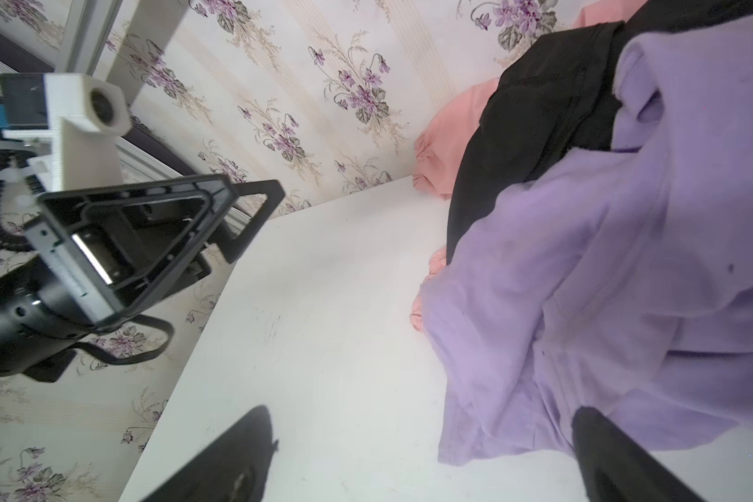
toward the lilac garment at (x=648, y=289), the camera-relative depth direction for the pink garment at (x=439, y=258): closer
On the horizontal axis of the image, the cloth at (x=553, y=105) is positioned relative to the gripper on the right.
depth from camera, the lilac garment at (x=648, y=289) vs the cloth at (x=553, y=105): closer
